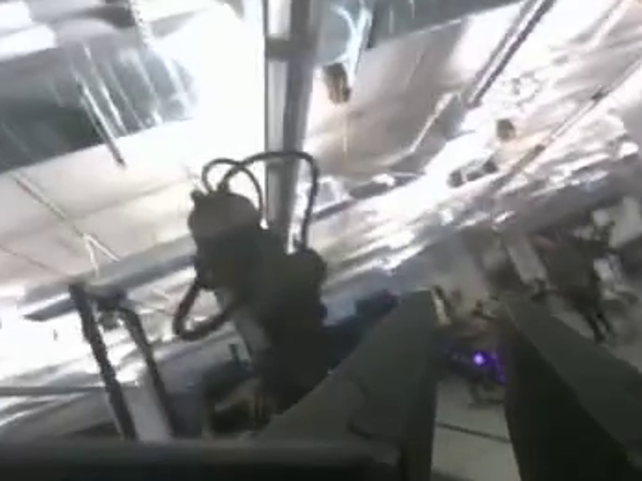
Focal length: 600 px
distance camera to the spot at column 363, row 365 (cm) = 7.9
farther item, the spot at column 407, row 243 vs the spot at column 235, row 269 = spot at column 407, row 243
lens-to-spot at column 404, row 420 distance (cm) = 6.4
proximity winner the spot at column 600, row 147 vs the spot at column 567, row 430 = spot at column 567, row 430
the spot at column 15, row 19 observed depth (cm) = 186.3
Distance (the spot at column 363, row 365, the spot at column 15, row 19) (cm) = 210.2
